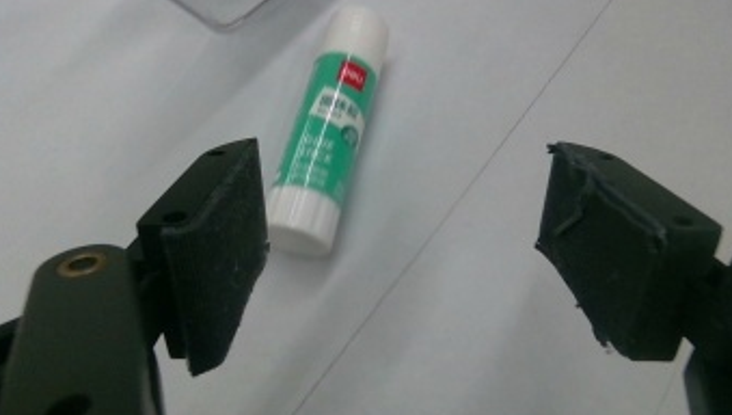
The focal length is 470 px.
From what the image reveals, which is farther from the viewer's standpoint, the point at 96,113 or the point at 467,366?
the point at 96,113

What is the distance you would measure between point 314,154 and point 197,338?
3.32 inches

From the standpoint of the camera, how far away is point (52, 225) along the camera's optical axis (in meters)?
0.168

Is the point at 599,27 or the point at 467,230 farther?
the point at 599,27

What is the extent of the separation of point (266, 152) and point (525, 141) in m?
0.104

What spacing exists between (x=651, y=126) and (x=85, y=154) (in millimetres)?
228

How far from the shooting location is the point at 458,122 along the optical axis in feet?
0.630

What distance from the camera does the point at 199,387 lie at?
14.6 centimetres

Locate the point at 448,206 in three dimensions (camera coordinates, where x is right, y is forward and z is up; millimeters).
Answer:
(31, 176, 0)

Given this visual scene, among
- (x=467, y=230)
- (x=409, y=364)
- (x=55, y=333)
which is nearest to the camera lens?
(x=55, y=333)

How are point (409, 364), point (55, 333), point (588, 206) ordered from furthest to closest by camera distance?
point (409, 364) → point (588, 206) → point (55, 333)

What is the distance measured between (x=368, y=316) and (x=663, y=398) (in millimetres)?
100

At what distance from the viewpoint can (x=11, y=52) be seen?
200 mm

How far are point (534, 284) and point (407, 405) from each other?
0.061 meters

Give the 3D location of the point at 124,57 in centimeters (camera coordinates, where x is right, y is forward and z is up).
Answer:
(-10.2, 20.1, 6.4)

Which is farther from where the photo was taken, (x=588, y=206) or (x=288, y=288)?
(x=288, y=288)

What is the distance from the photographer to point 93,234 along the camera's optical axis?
167 mm

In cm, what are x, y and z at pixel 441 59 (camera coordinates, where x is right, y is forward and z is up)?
(3.3, 20.6, 6.5)

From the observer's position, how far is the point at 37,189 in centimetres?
17.3

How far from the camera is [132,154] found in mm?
181

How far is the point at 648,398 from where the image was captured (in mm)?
148

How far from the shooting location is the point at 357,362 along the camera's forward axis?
151mm
